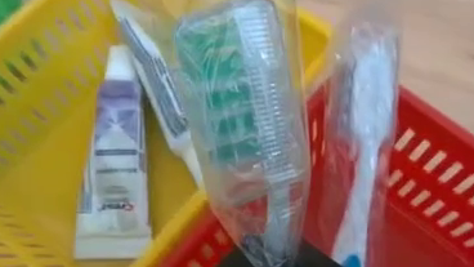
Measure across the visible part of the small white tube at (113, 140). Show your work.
Actual span ≈ 9.8 cm
Opposite edges: (113, 47), (113, 258)
Apparent span = 258 − 47 = 211 px
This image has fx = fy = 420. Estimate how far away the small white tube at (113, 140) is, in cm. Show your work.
Distance = focal length × actual span ÷ apparent span = 420 × 9.8 ÷ 211 = 19.5 cm
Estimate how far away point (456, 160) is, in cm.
15.3
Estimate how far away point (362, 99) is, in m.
0.137
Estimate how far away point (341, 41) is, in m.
0.144
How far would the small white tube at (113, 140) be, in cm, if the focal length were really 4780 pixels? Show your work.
Distance = focal length × actual span ÷ apparent span = 4780 × 9.8 ÷ 211 = 222.0 cm
